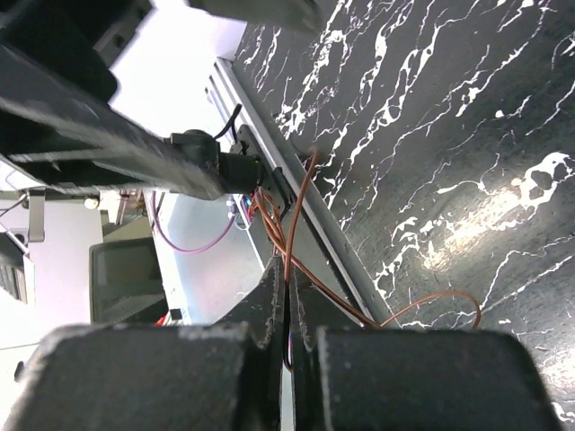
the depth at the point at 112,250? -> ~151.5 cm
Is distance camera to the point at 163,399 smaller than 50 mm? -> yes
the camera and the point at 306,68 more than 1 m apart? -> no
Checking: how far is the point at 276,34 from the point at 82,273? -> ~214.7 cm
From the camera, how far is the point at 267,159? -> ~54.3 cm
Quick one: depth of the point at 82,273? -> ~215.8 cm
